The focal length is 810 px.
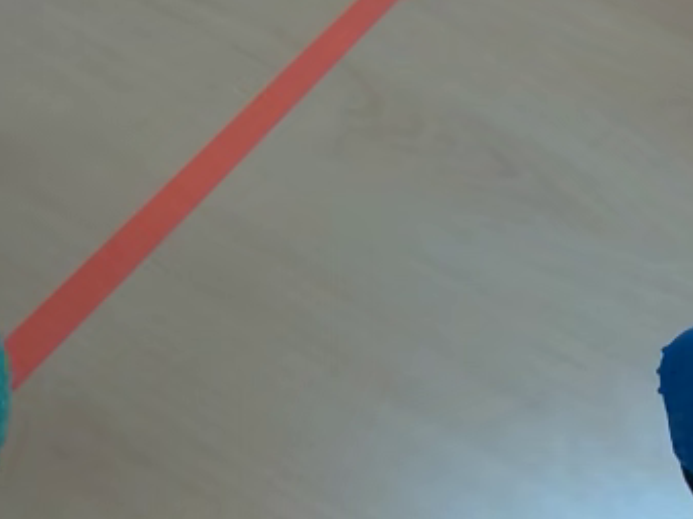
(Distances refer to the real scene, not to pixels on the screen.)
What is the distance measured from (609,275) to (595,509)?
12.2 centimetres

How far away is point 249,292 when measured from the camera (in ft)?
1.207

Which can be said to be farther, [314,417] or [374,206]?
[374,206]

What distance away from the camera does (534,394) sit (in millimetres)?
341

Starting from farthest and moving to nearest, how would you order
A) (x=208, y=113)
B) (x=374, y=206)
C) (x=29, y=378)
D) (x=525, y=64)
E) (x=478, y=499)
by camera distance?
(x=525, y=64), (x=208, y=113), (x=374, y=206), (x=29, y=378), (x=478, y=499)

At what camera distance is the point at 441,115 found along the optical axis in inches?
17.55

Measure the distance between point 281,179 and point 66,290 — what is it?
0.115 meters

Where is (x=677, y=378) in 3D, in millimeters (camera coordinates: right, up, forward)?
(44, -16, 102)

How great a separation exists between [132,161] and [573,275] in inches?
8.84

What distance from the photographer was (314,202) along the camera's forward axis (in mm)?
403

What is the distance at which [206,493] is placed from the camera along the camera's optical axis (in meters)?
0.309

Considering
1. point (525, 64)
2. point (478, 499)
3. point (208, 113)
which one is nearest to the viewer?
point (478, 499)

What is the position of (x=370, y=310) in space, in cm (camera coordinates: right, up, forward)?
(1.1, -2.4, 36.4)

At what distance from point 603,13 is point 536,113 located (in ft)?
0.368

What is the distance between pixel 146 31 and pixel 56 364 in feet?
0.715

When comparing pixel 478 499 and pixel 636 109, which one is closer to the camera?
pixel 478 499

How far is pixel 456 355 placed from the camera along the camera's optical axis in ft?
1.153

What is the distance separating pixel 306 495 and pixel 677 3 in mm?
408

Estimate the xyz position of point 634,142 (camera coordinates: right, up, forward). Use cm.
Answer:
(16.0, 6.5, 44.1)

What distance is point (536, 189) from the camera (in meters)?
0.415

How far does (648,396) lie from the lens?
0.342m

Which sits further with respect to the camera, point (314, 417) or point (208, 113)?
point (208, 113)

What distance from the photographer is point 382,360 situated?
1.144 feet
